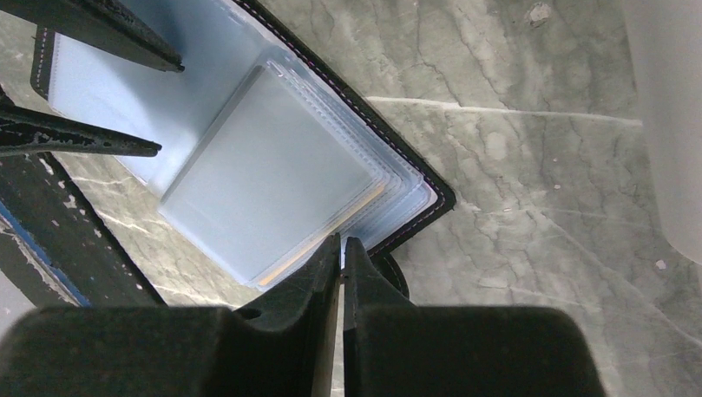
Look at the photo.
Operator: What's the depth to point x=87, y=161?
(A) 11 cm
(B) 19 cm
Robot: B
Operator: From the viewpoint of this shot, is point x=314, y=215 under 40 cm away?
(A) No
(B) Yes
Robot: B
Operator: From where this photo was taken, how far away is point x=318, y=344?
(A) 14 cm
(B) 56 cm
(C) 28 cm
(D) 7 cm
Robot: D
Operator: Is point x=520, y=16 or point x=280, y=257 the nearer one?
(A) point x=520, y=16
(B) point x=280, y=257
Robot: A
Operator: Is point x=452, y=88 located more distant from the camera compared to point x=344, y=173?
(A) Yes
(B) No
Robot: B
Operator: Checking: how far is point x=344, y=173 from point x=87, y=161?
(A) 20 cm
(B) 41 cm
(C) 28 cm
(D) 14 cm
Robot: D
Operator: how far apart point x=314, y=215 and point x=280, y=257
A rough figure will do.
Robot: 3 cm
